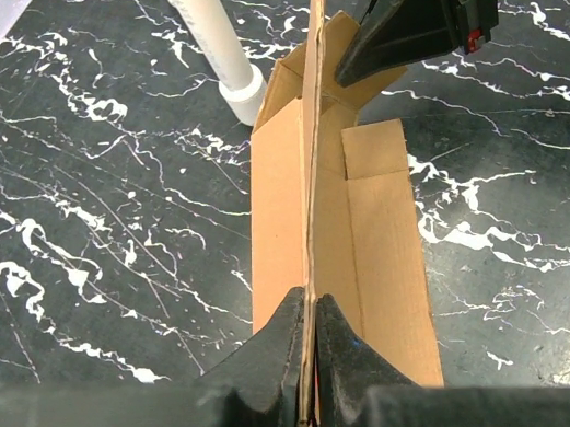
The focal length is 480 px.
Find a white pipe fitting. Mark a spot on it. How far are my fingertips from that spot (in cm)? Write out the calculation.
Where the fingertips would meet: pixel (311, 300), depth ~ 14.9 cm
White pipe fitting: pixel (223, 53), depth ~ 30.9 cm
Forward = object depth - fingertip depth = 30.9 - 14.9 = 16.0 cm
Right of the fingertips ~ -6.0 cm
Down from the fingertips ~ -14.3 cm
Distance = sqrt(forward**2 + right**2 + down**2) = sqrt(16.0**2 + (-6.0)**2 + (-14.3)**2) = 22.3 cm
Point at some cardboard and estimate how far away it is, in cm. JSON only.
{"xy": [336, 244], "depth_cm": 31.9}
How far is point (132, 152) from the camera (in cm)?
41.3
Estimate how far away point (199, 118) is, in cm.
41.0
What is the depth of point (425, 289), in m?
0.319
